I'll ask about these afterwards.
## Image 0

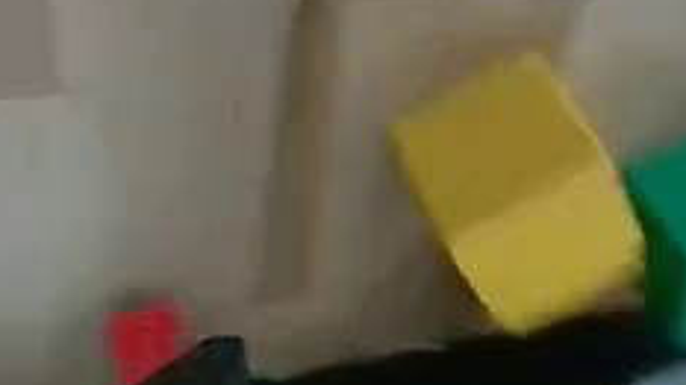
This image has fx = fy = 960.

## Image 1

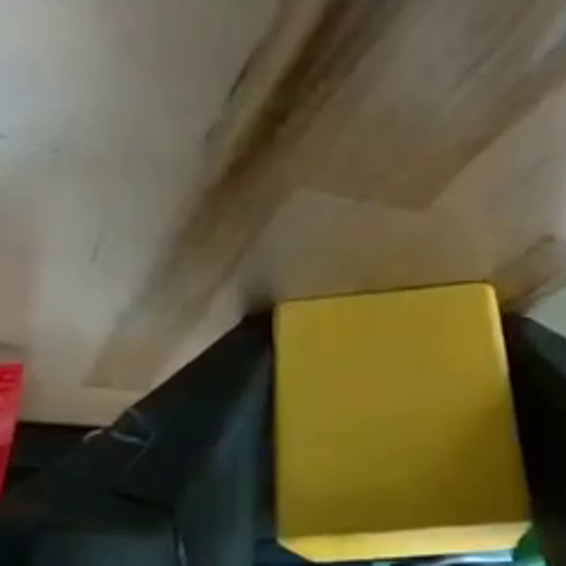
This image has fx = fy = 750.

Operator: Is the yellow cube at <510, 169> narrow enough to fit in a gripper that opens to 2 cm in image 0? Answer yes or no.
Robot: No
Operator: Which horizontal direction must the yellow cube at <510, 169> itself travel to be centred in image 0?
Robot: Left
